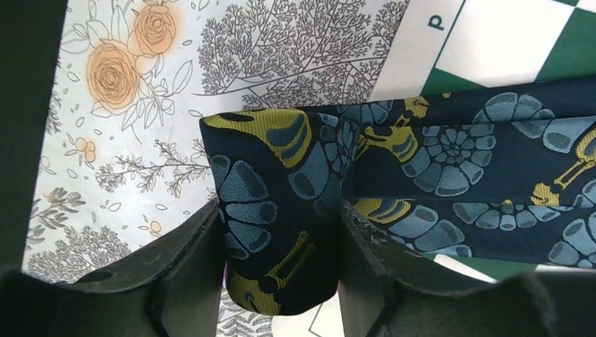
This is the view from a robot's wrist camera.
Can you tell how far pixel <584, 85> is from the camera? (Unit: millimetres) 141
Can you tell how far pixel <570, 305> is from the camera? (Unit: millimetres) 33
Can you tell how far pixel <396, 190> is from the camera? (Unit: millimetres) 167
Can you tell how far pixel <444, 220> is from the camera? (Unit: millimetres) 168
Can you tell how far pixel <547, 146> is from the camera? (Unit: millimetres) 142
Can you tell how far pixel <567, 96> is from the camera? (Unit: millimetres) 143
